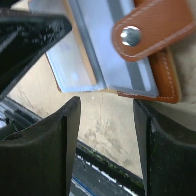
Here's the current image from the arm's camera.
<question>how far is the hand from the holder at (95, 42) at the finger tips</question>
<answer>approximately 4.4 centimetres</answer>
